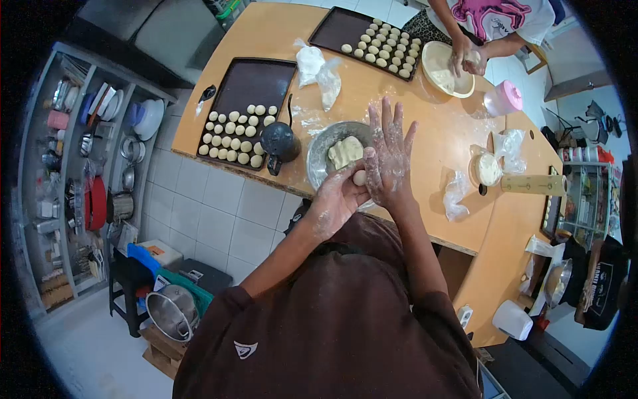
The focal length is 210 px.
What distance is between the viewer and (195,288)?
0.949 meters

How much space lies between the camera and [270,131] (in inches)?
17.69

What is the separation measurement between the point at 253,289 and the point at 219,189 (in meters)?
1.202

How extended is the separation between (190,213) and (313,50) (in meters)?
1.401

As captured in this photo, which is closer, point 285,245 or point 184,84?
point 285,245

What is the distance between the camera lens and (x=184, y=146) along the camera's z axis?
550 millimetres

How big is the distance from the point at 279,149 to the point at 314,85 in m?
0.281

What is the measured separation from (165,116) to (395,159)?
5.825 ft

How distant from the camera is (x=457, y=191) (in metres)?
0.524

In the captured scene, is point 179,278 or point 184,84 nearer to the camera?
point 179,278

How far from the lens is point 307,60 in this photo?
50.7 centimetres

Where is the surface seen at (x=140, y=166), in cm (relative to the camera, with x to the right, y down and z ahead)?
(-146.0, -32.2, 111.0)

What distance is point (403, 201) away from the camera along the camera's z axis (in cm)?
31.7

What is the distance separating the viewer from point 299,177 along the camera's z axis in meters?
0.571

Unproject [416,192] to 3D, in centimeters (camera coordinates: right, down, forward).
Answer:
(27.9, -4.3, 57.1)

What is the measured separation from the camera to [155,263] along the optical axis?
97.9cm

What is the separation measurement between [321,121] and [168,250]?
148.0 centimetres

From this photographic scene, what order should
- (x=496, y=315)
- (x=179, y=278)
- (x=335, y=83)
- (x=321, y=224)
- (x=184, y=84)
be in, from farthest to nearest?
(x=184, y=84) > (x=179, y=278) > (x=496, y=315) > (x=335, y=83) > (x=321, y=224)

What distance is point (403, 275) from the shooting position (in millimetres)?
349

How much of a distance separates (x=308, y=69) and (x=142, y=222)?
175.2 cm

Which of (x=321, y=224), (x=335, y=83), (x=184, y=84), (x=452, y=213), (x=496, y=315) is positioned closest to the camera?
(x=321, y=224)

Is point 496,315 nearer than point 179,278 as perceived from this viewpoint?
Yes

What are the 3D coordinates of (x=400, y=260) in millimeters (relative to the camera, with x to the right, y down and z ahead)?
(153, 106, 378)
